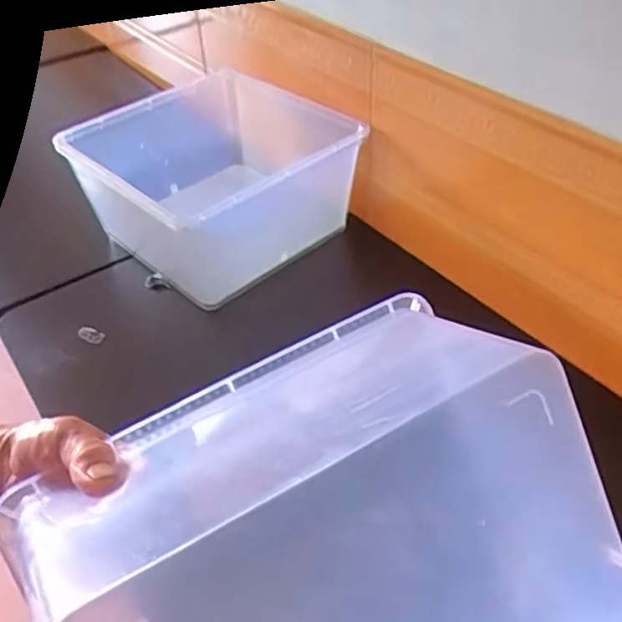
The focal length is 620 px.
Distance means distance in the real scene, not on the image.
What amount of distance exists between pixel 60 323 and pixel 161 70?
581 millimetres

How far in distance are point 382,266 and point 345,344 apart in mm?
440

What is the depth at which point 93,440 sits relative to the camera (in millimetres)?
336

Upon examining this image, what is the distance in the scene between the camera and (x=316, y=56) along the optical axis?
748mm

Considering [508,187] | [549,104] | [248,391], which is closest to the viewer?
[248,391]

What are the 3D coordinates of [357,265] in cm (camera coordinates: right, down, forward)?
(6.4, -6.3, 85.4)

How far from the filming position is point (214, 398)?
1.238ft

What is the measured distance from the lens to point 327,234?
2.625ft

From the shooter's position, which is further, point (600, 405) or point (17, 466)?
point (600, 405)

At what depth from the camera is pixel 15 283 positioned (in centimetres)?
80.0

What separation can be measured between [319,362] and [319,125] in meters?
0.452

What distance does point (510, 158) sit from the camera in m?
0.588

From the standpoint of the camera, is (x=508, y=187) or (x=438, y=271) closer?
(x=508, y=187)

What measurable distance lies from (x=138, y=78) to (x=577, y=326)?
97.4 cm

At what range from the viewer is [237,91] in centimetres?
85.0

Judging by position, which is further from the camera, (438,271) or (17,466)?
(438,271)

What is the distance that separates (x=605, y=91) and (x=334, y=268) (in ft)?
1.537

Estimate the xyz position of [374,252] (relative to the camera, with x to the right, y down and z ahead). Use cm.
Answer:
(8.4, -7.8, 83.2)

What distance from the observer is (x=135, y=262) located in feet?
2.641

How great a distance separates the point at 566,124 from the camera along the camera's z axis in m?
0.507

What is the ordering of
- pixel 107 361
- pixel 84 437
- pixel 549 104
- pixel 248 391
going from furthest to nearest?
pixel 107 361 > pixel 549 104 > pixel 248 391 > pixel 84 437

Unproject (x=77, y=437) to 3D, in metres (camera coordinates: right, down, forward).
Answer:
(-0.126, 0.068, 0.334)

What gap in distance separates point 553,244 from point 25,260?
63.3 cm
